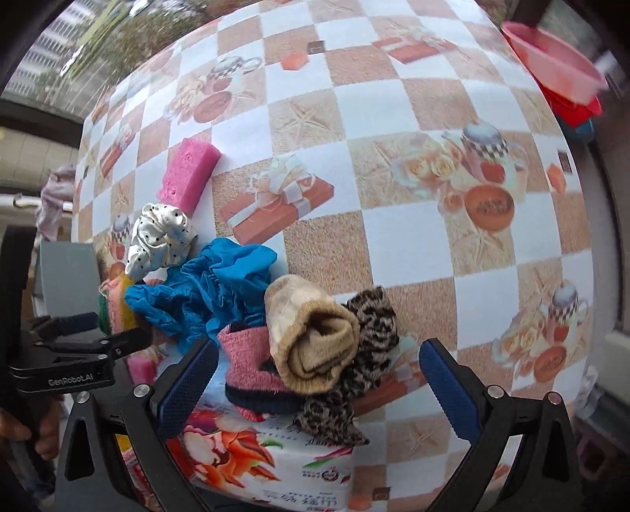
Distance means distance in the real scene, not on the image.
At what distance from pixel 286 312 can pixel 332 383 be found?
0.050m

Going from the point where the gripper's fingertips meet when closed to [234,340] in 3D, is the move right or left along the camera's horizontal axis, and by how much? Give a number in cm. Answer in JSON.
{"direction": "left", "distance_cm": 5.3}

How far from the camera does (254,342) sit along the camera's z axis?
0.140 meters

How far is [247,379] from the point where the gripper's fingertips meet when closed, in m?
0.052

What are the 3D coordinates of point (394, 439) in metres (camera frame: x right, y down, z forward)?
(0.075, 0.165, 0.185)

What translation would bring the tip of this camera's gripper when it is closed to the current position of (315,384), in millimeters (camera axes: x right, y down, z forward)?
(-2, 30, 0)

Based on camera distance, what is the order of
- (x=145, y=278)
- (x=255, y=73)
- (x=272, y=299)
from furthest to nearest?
1. (x=145, y=278)
2. (x=255, y=73)
3. (x=272, y=299)

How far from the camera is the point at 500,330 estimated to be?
16.4 centimetres

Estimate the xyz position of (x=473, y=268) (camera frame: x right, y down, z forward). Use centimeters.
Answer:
(12.7, -0.1, 16.9)

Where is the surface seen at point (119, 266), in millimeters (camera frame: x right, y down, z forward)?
(-264, -3, 245)

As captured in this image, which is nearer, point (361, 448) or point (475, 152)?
point (475, 152)

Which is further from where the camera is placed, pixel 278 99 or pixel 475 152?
pixel 278 99

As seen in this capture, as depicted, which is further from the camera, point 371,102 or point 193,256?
point 193,256

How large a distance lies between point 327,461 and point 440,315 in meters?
0.143

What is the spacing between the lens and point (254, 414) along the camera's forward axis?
0.130 m

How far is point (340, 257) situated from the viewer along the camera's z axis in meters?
0.191

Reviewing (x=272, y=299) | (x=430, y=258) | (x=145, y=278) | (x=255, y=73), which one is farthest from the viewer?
(x=145, y=278)

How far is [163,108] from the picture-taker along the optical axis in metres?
0.225

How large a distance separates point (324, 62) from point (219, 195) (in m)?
0.178

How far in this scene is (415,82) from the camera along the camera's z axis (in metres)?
0.168

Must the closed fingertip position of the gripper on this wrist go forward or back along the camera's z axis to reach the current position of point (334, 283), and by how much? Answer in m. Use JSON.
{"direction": "forward", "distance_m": 0.063}

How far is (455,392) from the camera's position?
0.068 metres

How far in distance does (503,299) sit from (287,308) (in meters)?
0.179

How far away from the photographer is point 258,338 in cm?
14.1

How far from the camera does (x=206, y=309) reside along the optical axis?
177mm

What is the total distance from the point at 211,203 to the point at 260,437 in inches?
8.36

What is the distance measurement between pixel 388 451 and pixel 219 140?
360mm
